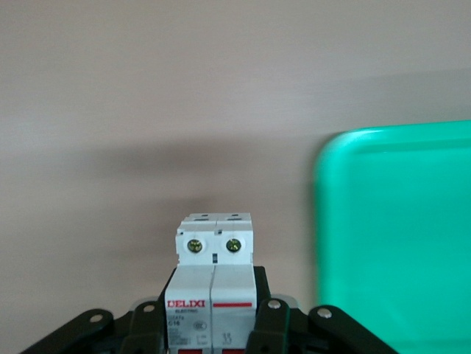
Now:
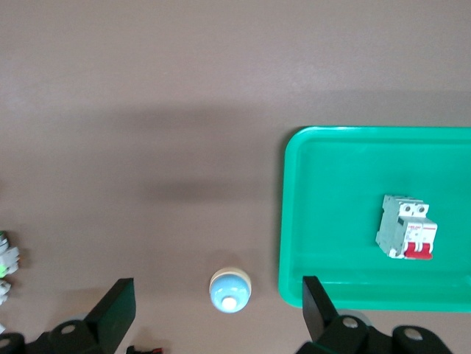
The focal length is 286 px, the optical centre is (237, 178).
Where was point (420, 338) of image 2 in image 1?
on the gripper
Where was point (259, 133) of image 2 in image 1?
[277, 146]
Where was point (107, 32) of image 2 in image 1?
[45, 15]
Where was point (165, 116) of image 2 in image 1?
[137, 132]
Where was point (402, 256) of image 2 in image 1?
out of view
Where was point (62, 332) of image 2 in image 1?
on the gripper
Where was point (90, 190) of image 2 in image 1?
[33, 249]
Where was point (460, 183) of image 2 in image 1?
out of view
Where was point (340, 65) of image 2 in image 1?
[389, 37]
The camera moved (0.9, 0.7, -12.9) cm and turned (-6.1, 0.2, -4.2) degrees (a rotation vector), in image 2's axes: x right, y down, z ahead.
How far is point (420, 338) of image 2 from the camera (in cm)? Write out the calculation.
Same point in image 1: it moves with the camera, so can't triangulate
Depth by eye ≈ 9.2 cm
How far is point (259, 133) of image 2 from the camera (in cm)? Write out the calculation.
Same point in image 1: (277, 146)
Lens distortion: small
Corrected for the turn = (277, 146) rotated by (6.1, -0.2, 4.2) degrees = (280, 118)
Parallax in x = 280 − 259 = 21 px
Pixels from centre = 280 − 237 = 43 px
Depth = (focal length × move right − pixels from centre × move ahead) ÷ parallax = (286 × 0.9 − 43 × (-12.9)) ÷ 21 = (257.4 − (-554.7)) ÷ 21 = 812.1 ÷ 21 = 38.7 cm
